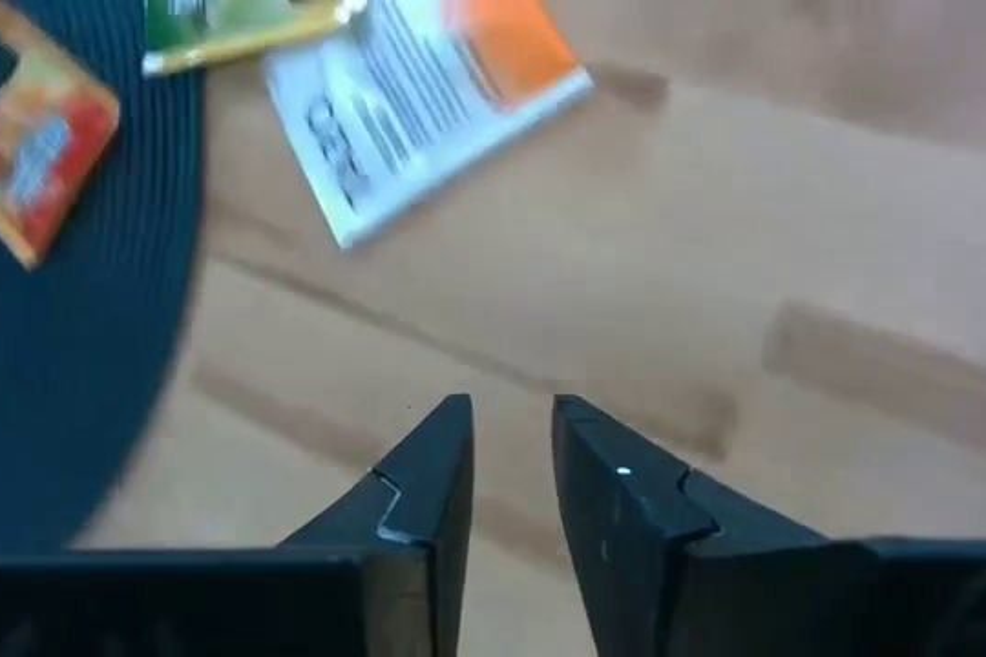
Is the white-and-orange packet at x=419, y=95 on the gripper's right or left side? Tell me briefly. Answer: Should be left.
in gripper-cam coordinates, is the white-and-orange packet at x=419, y=95 an up move or a down move? Tell me briefly. Answer: Up, in the image.
Would the white-and-orange packet at x=419, y=95 remain out ahead of the end effector after it moves 20 centimetres forward? Answer: No.
